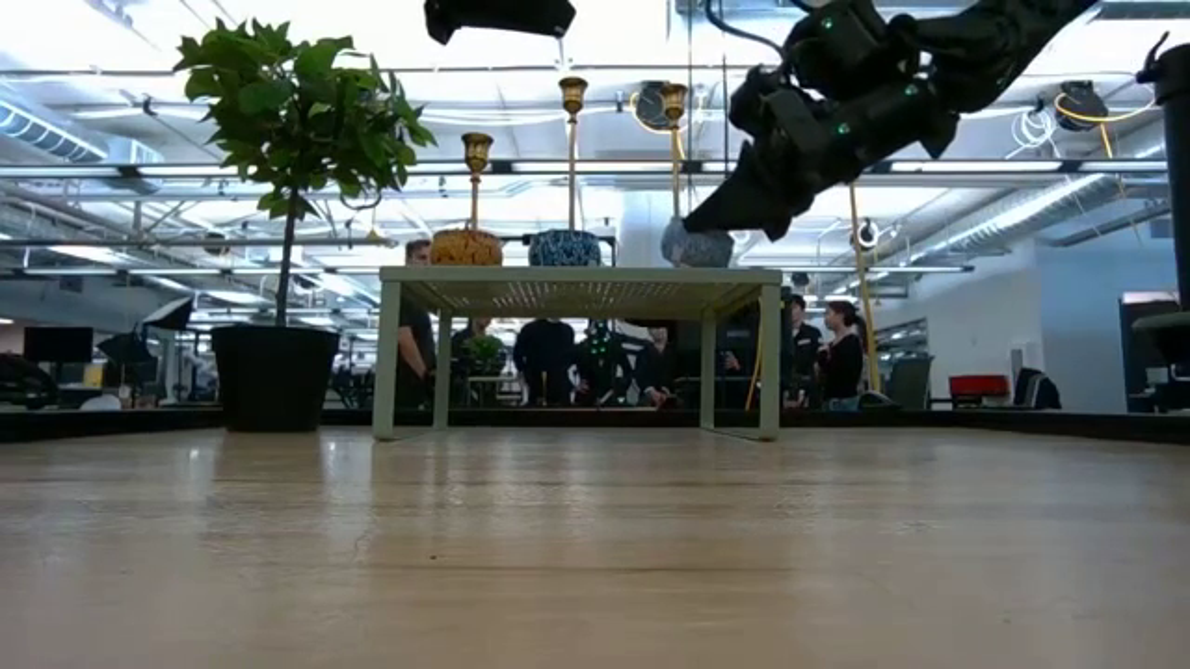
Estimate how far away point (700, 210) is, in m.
0.49
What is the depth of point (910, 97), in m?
0.46
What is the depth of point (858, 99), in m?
0.47
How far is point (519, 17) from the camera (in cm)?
40.3
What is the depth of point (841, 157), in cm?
46.7
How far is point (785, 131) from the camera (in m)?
0.40
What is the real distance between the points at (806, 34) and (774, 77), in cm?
7.1
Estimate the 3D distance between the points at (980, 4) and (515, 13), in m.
0.34
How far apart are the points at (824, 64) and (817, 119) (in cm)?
12.5
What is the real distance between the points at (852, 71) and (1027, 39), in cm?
11.4
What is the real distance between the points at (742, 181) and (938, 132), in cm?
15.1
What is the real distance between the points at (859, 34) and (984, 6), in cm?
8.3
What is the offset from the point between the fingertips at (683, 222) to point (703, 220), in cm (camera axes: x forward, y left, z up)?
-1.1, -1.5, -0.1
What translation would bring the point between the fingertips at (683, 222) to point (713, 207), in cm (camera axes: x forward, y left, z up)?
-1.3, -2.2, 0.9
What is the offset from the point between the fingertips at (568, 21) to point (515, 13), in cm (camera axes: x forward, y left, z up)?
0.4, 3.5, 0.7
